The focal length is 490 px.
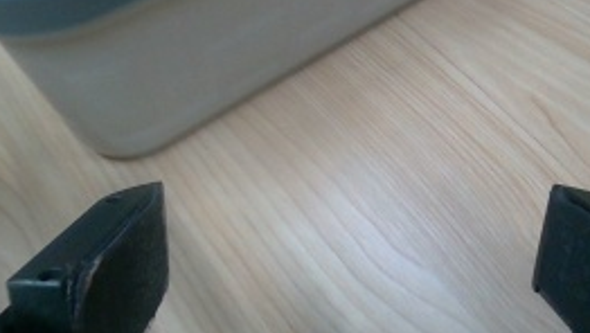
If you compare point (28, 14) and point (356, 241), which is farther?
point (356, 241)

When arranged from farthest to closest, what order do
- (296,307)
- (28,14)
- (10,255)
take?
(10,255)
(296,307)
(28,14)

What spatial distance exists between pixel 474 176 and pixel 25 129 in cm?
20.6

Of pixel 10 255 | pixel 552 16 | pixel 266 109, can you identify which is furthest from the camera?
pixel 552 16

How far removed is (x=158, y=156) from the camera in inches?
8.61

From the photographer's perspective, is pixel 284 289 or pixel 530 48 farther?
pixel 530 48

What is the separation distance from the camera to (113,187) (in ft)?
0.69

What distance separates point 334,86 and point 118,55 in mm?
101

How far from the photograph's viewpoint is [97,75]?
0.18 meters

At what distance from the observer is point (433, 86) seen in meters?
0.23

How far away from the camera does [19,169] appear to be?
221 mm

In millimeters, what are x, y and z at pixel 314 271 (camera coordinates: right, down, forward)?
(7, 39, 177)

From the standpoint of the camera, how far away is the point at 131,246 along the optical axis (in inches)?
2.96

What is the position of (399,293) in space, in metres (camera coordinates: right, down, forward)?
(0.037, 0.045, 0.169)

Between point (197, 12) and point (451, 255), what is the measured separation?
12.8 cm

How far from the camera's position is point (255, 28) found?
0.674 feet

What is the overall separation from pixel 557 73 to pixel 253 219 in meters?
0.16

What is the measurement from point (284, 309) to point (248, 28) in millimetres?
113

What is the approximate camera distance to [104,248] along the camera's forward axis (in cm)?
6.8

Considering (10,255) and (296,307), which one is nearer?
(296,307)

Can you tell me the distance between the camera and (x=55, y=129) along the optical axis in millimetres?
234

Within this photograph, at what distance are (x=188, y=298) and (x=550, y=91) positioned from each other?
0.592 ft

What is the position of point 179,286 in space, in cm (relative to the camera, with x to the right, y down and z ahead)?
(-4.3, 4.4, 17.8)
